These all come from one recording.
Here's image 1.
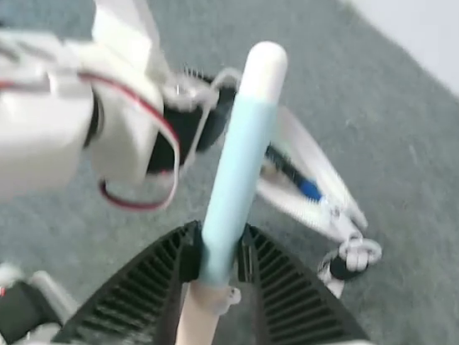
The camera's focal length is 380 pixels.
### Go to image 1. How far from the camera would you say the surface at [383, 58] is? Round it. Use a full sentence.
The distance from the camera to the surface at [383, 58] is 53 centimeters.

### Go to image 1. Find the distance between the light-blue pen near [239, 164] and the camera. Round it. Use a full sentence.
Seen from the camera, the light-blue pen near [239, 164] lies at a depth of 12 centimeters.

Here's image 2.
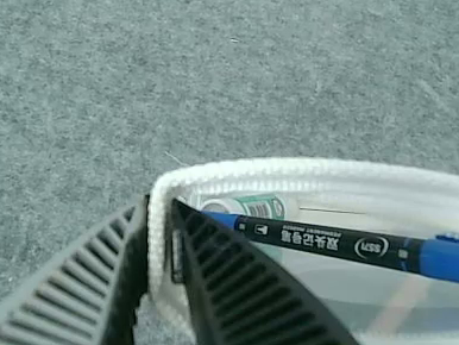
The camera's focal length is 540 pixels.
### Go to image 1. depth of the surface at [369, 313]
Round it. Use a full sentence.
Relative to the camera, the surface at [369, 313] sits at a depth of 34 centimeters.

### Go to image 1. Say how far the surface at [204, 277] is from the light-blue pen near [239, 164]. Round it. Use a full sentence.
The distance separating the surface at [204, 277] and the light-blue pen near [239, 164] is roughly 4 centimeters.

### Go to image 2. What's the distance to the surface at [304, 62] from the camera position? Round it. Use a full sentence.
Judging by eye, the surface at [304, 62] is 45 centimeters from the camera.

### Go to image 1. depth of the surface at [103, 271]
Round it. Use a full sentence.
The surface at [103, 271] lies at roughly 37 centimeters from the camera.

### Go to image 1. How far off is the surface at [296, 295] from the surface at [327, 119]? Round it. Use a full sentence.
Between the surface at [327, 119] and the surface at [296, 295], the distance is 40 centimeters.

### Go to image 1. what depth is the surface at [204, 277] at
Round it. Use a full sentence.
The surface at [204, 277] sits 13 centimeters from the camera.

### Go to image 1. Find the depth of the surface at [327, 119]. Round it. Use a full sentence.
The distance from the camera to the surface at [327, 119] is 47 centimeters.

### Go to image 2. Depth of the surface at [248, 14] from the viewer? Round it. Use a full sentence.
The range from the camera to the surface at [248, 14] is 46 centimeters.

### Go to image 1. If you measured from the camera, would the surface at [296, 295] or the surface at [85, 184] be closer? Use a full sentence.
Of the surface at [85, 184] and the surface at [296, 295], the one nearer the lens is the surface at [296, 295].

